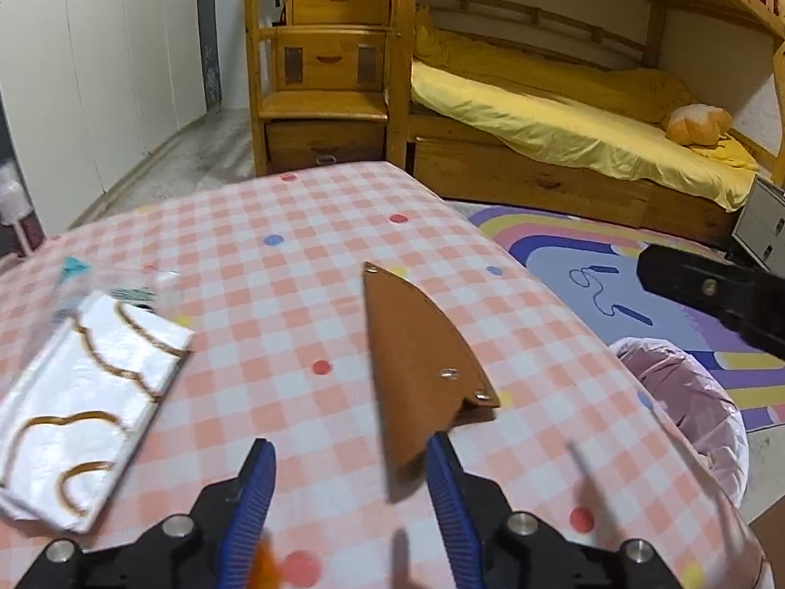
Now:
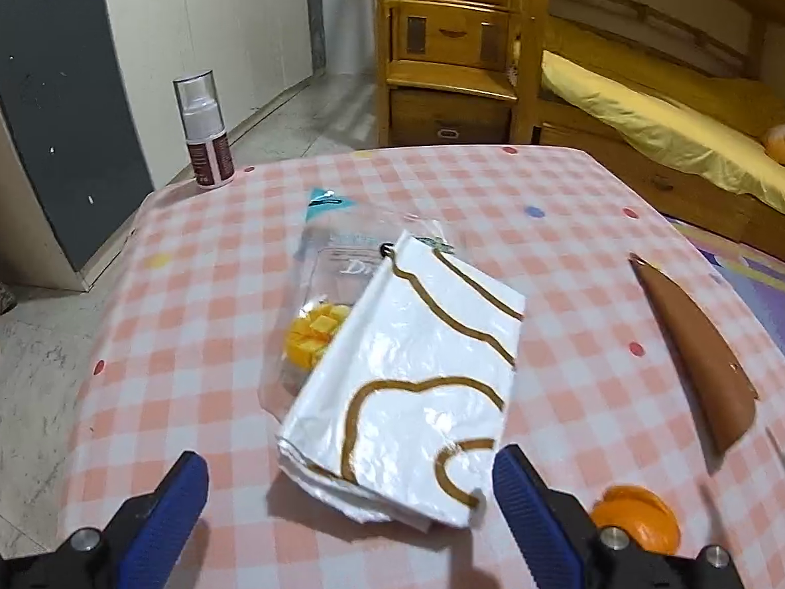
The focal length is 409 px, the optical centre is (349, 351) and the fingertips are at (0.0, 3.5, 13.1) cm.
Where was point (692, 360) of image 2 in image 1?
[383, 374]
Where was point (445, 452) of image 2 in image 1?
[70, 472]
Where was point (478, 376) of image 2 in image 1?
[114, 410]
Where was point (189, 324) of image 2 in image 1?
out of view
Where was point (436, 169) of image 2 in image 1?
[200, 213]
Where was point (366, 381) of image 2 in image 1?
[29, 417]
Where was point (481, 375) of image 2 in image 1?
[117, 409]
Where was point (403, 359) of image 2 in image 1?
[59, 399]
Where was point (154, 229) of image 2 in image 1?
out of view
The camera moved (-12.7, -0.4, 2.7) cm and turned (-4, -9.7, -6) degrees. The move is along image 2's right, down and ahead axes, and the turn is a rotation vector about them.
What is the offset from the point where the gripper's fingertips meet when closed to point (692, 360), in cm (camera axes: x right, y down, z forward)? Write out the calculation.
Same point in image 1: (383, 374)
Lens distortion: too large to triangulate
Depth ≈ 15.3 cm
Right of the camera ≈ 17.4 cm
Down from the camera ≈ 0.5 cm
From the fingertips = (right, down, depth) − fingertips = (17.4, 0.5, 15.3) − (0.0, 3.5, 13.1) = (17.4, -3.0, 2.2) cm
Between the fingers? no
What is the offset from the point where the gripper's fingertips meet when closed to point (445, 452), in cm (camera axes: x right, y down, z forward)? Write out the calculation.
Same point in image 1: (70, 472)
Lens distortion: too large to triangulate
Depth ≈ 12.8 cm
Right of the camera ≈ 3.1 cm
Down from the camera ≈ 3.3 cm
From the fingertips = (right, down, depth) − fingertips = (3.1, 3.3, 12.8) − (0.0, 3.5, 13.1) = (3.1, -0.2, -0.3) cm
Between the fingers? maybe
